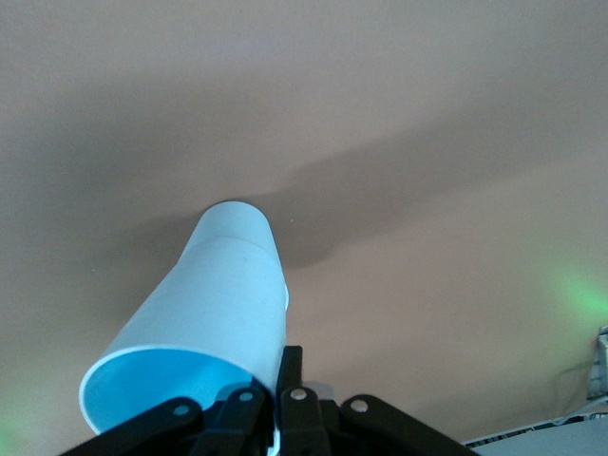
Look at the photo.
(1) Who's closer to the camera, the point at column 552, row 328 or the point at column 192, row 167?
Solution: the point at column 192, row 167
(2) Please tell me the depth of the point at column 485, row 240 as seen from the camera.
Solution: That's 0.325 meters.
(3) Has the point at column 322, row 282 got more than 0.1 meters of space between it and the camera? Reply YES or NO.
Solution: YES
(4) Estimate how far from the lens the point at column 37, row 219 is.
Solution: Its depth is about 0.265 meters.
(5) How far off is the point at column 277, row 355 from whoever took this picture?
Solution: Close to 0.146 meters.
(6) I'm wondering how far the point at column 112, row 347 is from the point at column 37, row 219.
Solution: Somewhere around 0.198 meters.
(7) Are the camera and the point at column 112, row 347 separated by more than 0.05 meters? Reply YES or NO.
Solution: YES
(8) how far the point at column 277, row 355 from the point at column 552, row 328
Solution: Around 0.391 meters.
